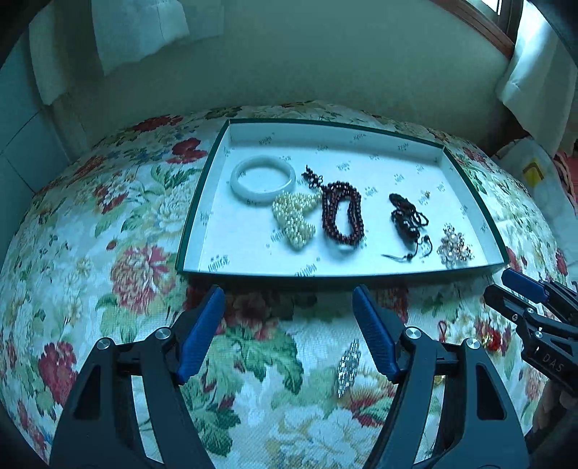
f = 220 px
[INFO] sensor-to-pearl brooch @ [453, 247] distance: 19.0 centimeters.
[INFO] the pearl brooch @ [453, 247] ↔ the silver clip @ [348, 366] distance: 16.5 centimeters.
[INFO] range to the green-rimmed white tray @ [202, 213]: 19.0 centimeters.
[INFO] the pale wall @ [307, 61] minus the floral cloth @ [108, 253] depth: 19.9 centimeters.
